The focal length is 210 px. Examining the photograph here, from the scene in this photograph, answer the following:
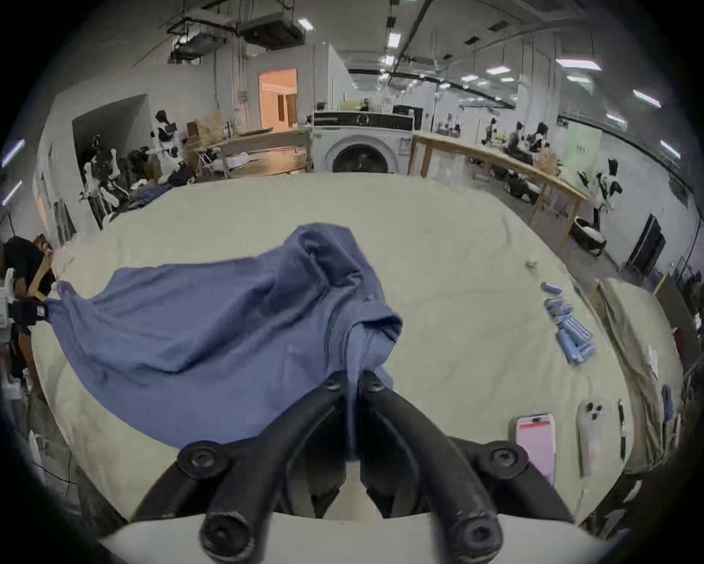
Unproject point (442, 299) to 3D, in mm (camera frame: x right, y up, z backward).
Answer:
(142, -27, -311)

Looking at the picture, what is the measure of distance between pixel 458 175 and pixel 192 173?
4879mm

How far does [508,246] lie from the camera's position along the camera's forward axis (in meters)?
0.445

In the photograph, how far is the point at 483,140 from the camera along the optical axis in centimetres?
434.9

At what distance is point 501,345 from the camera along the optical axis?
25.1cm

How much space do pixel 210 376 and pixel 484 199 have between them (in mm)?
952

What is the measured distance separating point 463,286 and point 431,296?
75 millimetres

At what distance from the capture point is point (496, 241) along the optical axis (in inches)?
17.98

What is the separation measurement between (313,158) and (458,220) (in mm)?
1011

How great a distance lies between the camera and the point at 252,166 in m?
1.527

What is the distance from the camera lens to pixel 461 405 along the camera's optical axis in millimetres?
195

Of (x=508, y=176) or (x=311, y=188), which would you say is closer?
(x=311, y=188)

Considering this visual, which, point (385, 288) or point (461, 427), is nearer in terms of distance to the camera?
point (461, 427)

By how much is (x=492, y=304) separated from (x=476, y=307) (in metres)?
0.037

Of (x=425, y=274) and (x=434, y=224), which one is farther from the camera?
(x=434, y=224)

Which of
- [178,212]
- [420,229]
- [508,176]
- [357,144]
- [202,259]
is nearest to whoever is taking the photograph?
[202,259]

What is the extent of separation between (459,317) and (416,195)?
47.5 centimetres

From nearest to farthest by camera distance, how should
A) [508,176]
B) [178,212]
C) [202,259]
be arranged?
[202,259], [178,212], [508,176]

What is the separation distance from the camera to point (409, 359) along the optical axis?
0.789 feet

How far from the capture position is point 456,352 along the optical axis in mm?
246

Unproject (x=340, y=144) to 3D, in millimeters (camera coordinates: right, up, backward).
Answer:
(-66, 808, -1067)

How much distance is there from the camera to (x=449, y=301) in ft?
1.011

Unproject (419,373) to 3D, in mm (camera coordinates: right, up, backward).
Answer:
(81, -109, -227)
